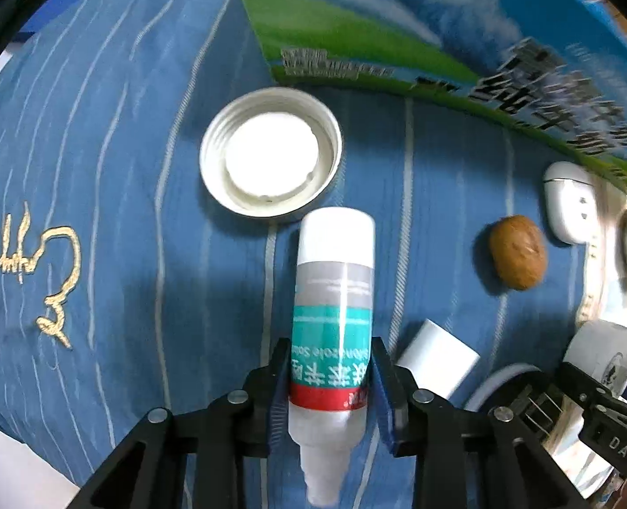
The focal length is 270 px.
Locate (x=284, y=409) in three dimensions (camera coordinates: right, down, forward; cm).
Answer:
(-1.1, 5.7, 8.9)

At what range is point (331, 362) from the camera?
9.2cm

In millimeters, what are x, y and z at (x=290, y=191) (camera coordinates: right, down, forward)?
(-10, -28, 120)

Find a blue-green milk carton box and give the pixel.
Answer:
(459, 48)

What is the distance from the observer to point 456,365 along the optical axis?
4.31 inches

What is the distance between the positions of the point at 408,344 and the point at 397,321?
1.4cm

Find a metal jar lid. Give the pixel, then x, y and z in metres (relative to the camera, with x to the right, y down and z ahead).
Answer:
(271, 152), at (-0.020, -0.047, 0.119)

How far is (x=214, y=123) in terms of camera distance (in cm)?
12.1

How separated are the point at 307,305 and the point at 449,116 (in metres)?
0.133

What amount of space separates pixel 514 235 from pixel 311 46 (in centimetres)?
13.8

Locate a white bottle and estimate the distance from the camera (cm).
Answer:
(334, 301), 9.7 cm

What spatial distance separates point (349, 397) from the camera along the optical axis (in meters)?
0.091

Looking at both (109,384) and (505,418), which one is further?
(109,384)

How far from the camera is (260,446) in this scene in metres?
0.058

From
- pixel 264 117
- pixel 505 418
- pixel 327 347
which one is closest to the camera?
pixel 505 418

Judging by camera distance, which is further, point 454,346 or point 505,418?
point 454,346

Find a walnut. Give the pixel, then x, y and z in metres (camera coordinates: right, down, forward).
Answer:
(518, 253), at (0.104, -0.003, 0.110)

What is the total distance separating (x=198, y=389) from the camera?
0.423 ft

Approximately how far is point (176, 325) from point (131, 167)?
9.8 cm

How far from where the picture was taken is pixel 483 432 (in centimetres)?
5.5

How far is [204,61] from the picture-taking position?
0.432ft
